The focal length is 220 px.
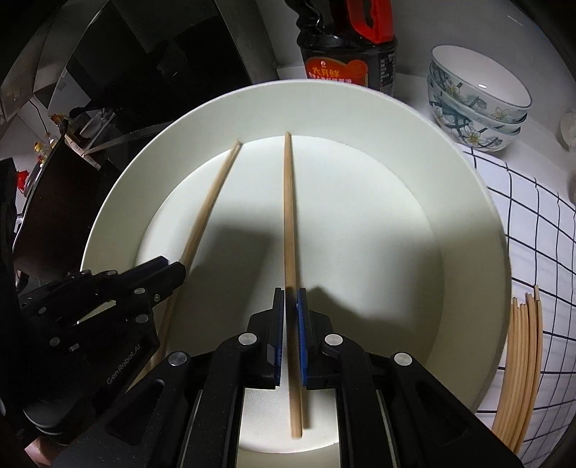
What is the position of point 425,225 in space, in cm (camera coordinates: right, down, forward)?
(9.4, -1.4, 13.3)

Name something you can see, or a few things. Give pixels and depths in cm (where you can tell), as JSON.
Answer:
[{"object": "checked cloth", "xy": [532, 223]}, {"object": "dark sauce bottle", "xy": [349, 61], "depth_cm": 13.6}, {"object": "large white bowl", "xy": [468, 201], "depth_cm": 8.7}]

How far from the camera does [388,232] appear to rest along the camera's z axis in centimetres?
13.8

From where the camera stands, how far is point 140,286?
0.11 metres

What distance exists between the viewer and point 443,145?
0.09 m

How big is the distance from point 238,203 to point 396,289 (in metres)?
0.14

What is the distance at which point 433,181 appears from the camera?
115mm

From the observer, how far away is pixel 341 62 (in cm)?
13.9

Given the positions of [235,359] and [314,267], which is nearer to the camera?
[235,359]

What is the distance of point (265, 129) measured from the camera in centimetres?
18.7

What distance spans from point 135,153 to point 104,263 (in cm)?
31.6

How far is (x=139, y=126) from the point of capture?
1.168 ft

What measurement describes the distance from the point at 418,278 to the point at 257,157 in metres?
0.17

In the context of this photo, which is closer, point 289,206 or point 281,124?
point 289,206

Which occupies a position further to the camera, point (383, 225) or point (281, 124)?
point (281, 124)

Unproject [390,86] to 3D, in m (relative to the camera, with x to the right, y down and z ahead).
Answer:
(0.101, -0.159, 0.163)

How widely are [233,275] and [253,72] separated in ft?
0.80

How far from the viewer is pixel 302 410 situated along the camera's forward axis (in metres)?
0.11
